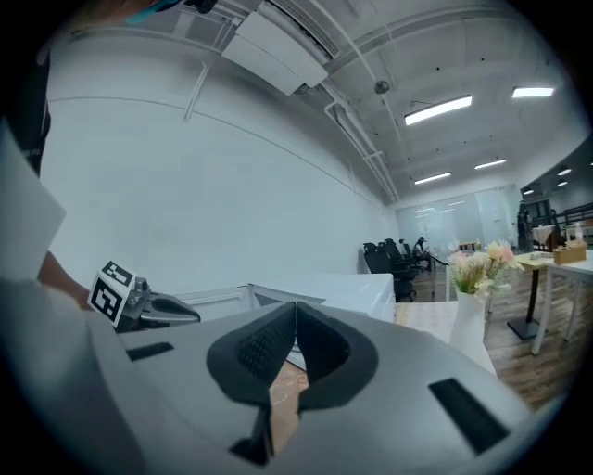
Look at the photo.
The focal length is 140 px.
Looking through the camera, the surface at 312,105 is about 170.9 centimetres away.
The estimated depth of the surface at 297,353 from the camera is 35.1 centimetres.
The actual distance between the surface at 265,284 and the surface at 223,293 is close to 14.8 centimetres.
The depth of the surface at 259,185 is 104.0 centimetres.
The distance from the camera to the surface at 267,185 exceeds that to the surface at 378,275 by 67.0 centimetres.
